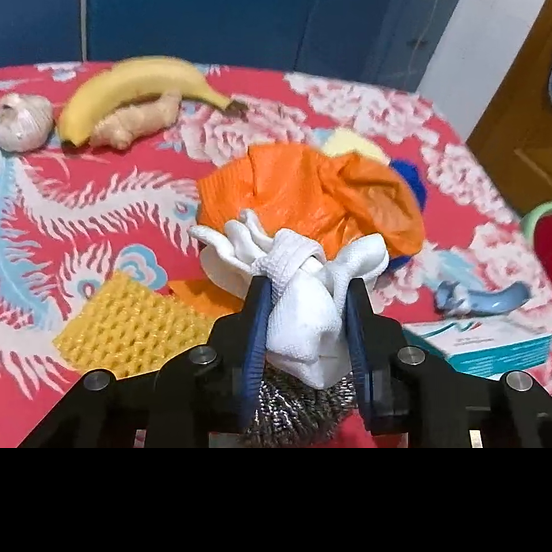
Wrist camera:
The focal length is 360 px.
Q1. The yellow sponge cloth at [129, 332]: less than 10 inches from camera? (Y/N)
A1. Y

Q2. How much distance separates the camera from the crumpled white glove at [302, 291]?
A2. 4.3 inches

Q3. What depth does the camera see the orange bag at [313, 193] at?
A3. 7.6 inches

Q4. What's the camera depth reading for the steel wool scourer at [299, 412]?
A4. 5.0 inches

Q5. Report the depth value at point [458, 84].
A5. 46.5 inches

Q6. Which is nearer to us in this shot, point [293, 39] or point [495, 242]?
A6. point [495, 242]

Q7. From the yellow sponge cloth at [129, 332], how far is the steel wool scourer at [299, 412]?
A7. 3.2 inches

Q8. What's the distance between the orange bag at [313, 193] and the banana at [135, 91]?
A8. 7.4 inches

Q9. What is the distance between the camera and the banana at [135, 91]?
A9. 10.7 inches

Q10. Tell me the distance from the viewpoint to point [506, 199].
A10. 48.2 inches

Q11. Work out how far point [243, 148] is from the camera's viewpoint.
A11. 11.0 inches

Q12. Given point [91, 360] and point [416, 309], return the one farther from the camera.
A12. point [416, 309]

